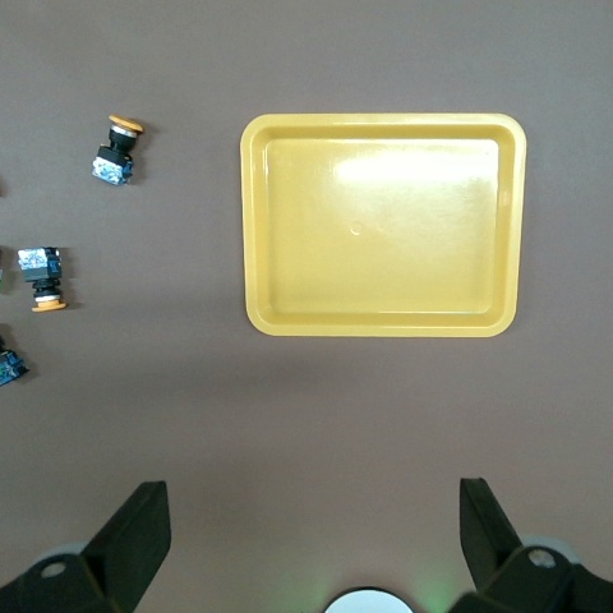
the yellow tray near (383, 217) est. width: 0.332 m
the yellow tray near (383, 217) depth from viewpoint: 0.615 m
